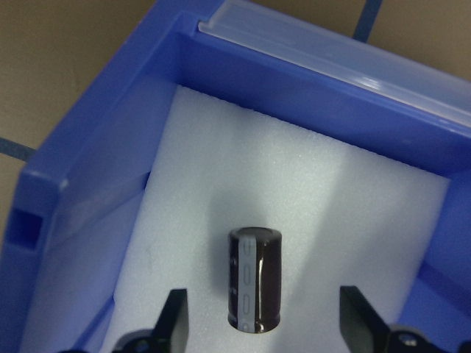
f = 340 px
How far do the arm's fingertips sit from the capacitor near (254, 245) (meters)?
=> 0.032 m.
